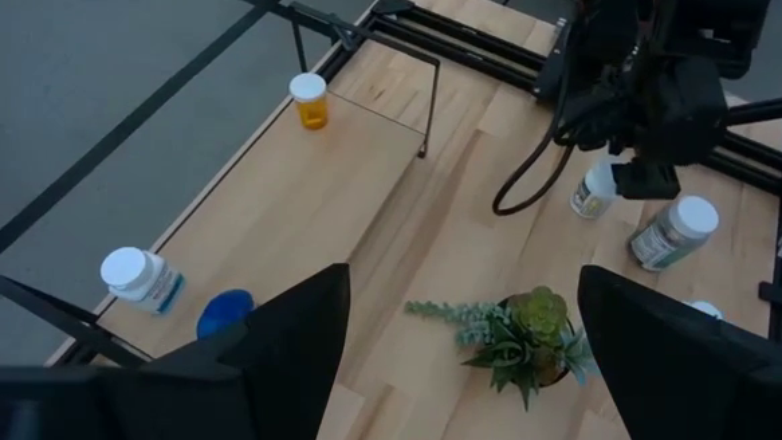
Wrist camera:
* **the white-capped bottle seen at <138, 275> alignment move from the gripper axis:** left by 287 mm, down by 138 mm
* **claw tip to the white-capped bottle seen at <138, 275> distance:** 412 mm
